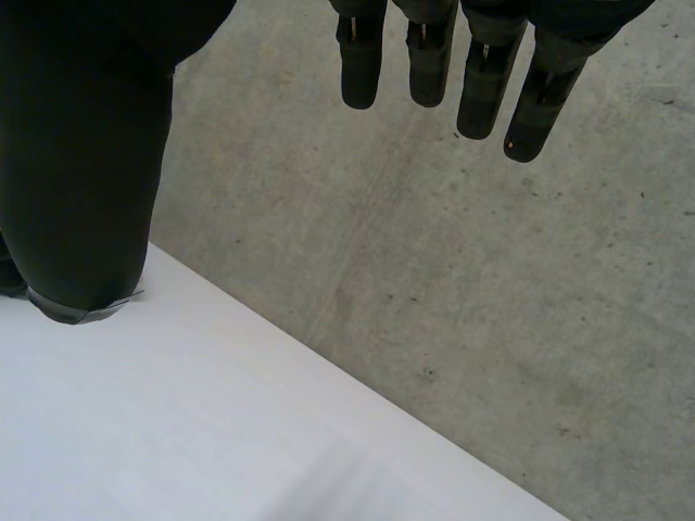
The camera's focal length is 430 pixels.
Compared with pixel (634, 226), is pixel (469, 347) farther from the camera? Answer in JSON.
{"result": true}
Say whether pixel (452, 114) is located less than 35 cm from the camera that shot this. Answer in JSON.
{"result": false}
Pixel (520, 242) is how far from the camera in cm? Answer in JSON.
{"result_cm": 62.2}
